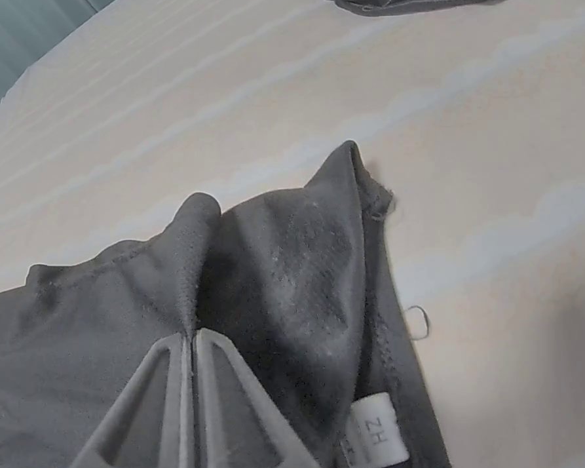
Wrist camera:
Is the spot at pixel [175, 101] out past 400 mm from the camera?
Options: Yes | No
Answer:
No
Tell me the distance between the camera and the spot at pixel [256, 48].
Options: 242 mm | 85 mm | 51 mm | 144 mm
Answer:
242 mm
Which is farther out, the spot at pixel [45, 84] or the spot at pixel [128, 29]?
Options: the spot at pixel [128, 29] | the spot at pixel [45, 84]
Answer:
the spot at pixel [45, 84]
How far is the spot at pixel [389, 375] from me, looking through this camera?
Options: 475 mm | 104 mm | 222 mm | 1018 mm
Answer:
104 mm
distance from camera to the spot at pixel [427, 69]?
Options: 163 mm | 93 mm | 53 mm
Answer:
163 mm
